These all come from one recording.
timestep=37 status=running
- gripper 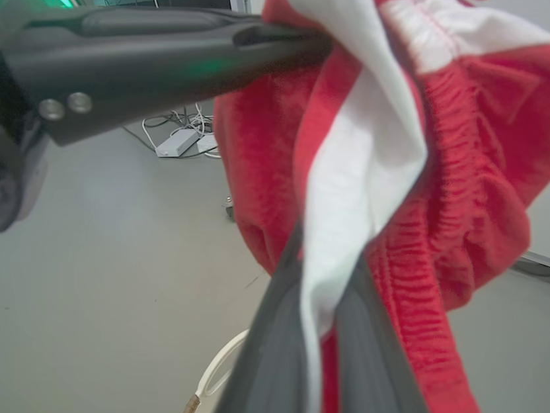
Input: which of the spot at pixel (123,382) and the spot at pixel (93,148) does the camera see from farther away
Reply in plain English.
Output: I'd go with the spot at pixel (93,148).
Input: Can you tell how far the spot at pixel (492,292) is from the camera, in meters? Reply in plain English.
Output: It's 0.612 meters away.
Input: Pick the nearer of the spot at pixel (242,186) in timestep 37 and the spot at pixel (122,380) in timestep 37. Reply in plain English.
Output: That's the spot at pixel (242,186) in timestep 37.
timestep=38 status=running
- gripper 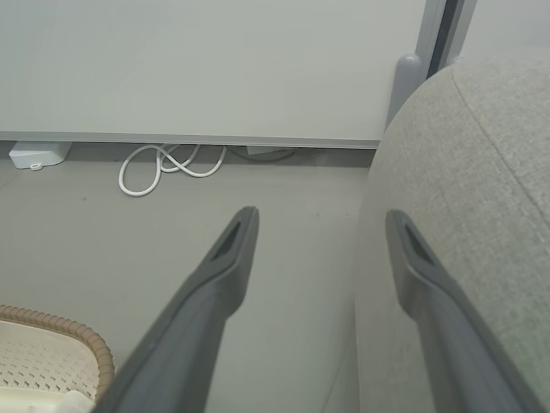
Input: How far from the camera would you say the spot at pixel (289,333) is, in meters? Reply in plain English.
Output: Close to 0.426 meters.
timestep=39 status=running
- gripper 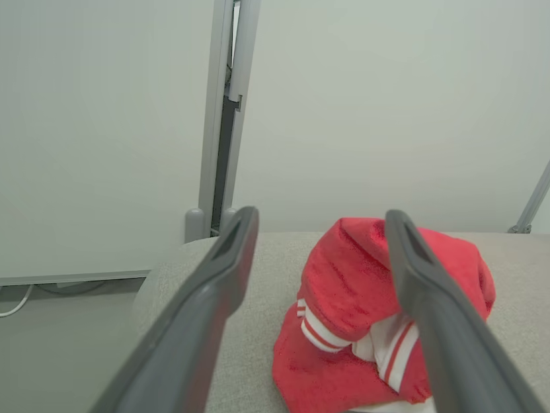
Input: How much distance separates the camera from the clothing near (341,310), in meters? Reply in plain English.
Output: Around 0.205 meters.
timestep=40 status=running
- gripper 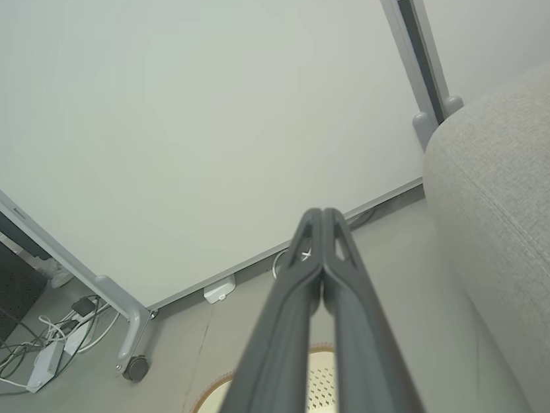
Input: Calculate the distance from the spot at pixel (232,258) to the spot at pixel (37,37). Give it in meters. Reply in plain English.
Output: approx 0.639 meters
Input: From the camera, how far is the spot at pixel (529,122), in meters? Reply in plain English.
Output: 0.293 meters.
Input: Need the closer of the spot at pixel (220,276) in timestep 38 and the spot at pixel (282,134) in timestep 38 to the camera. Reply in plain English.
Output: The spot at pixel (220,276) in timestep 38 is closer.
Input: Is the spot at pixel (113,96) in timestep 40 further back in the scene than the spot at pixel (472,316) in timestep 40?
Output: Yes
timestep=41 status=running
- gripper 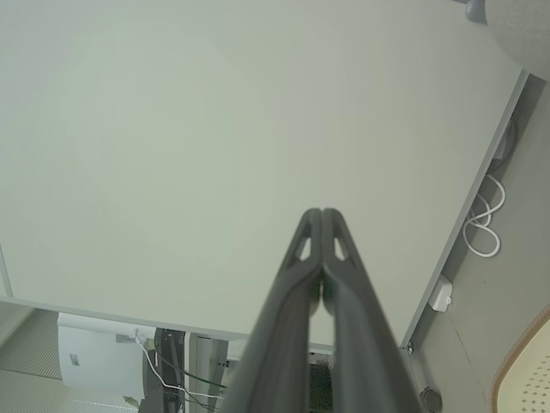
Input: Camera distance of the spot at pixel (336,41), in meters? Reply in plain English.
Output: I'd say 0.618 meters.
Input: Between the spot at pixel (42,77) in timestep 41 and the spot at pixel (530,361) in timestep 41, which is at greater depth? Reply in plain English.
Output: Probably the spot at pixel (42,77) in timestep 41.
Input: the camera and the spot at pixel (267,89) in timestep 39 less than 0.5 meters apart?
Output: No
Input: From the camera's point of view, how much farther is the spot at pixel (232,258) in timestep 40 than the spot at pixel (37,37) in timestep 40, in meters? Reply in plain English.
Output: The spot at pixel (232,258) in timestep 40 is farther by 0.271 meters.
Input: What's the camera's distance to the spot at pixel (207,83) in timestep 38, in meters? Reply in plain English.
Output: Somewhere near 0.556 meters.
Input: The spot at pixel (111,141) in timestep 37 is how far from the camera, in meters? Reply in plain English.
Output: Estimated at 1.454 meters.
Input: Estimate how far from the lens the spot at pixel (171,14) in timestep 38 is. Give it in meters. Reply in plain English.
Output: That's 0.490 meters.
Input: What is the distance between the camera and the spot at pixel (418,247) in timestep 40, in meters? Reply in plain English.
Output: 0.722 meters.
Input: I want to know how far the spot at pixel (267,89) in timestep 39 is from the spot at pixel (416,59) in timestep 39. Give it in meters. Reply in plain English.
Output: It comes to 0.358 meters.
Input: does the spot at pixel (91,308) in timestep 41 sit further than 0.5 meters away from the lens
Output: Yes
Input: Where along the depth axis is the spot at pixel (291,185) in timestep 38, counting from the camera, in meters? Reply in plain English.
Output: Depth: 0.636 meters.
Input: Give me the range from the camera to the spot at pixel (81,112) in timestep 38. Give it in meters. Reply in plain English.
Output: Maybe 0.622 meters.
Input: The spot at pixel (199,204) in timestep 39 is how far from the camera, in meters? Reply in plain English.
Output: It's roughly 0.754 meters from the lens.
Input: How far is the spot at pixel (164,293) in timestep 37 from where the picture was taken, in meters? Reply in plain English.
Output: Roughly 0.740 meters from the viewpoint.
